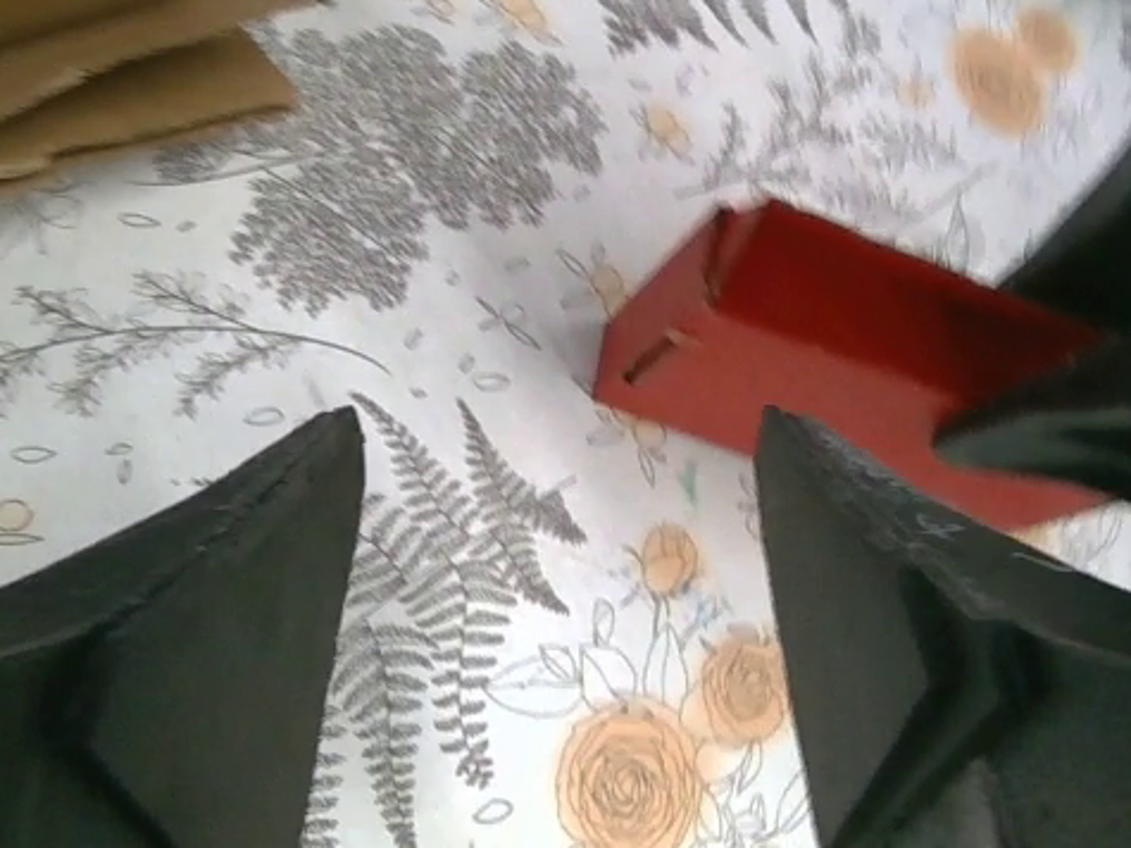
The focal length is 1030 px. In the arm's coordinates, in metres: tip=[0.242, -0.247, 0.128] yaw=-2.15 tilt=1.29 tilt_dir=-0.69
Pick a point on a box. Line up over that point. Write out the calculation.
Box: pixel (798, 320)
Going straight down, the gripper lands at: (391, 556)
Error right in the image ≈ 0.066 m
Error up in the image ≈ 0.041 m
Image right, in the arm's axes = (cos(yaw), sin(yaw)) = (cos(-2.15), sin(-2.15)) = (-0.547, -0.837)
Image up, in the arm's axes = (-sin(yaw), cos(yaw)) = (0.837, -0.547)
Move = error right · image right + error up · image up = 0.066 · (-0.547, -0.837) + 0.041 · (0.837, -0.547) = (-0.002, -0.078) m
Target = tip + move = (0.242, -0.247) + (-0.002, -0.078) = (0.240, -0.325) m
Length of the move = √((-0.002)² + (-0.078)²) = 0.078 m
Lined up before the move (within 0.02 m)? 0.078 ≥ 0.02, so no
